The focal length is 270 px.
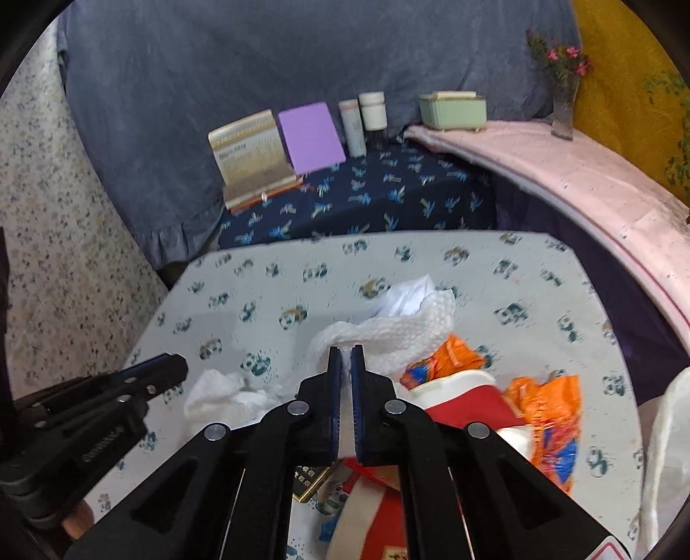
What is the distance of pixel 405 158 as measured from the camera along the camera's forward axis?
2.373ft

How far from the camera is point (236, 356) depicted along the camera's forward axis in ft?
0.944

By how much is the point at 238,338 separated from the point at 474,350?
0.876ft

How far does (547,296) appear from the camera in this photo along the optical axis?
251 millimetres

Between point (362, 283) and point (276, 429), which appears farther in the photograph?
point (362, 283)

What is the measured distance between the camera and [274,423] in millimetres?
70

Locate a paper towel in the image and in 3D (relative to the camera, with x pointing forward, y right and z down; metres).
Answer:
[388, 332], at (0.135, 0.021, 0.022)

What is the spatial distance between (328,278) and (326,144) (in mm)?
593

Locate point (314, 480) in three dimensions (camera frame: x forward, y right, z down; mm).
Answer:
(167, -25, 147)

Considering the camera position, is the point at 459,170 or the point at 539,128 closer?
the point at 459,170

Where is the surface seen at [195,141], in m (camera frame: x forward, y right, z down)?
(0.624, -0.459, -0.451)

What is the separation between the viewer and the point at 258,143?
2.288 ft

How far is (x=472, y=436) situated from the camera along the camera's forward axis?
0.202ft

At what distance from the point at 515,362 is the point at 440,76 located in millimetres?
924

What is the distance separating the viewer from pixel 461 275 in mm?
304

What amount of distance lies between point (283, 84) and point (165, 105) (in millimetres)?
369

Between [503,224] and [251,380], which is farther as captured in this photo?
[503,224]

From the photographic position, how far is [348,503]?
0.130 m

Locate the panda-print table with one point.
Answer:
(518, 267)
